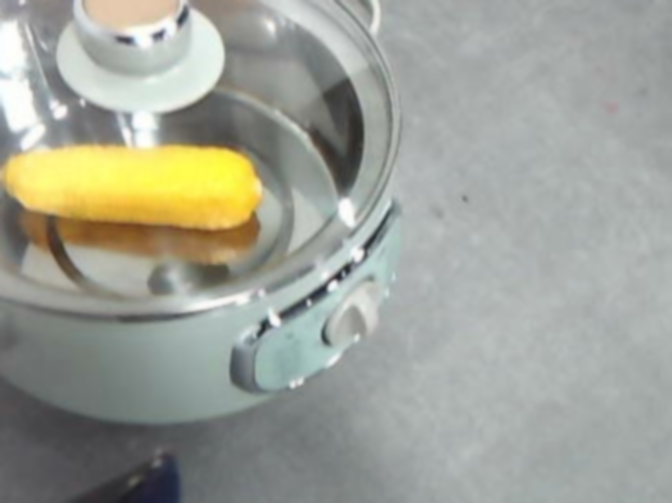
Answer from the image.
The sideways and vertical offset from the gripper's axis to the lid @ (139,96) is 128 mm left and 44 mm up.
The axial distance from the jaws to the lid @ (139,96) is 230 mm.
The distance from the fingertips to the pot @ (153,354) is 244 mm.
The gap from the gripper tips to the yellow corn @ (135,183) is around 319 mm.
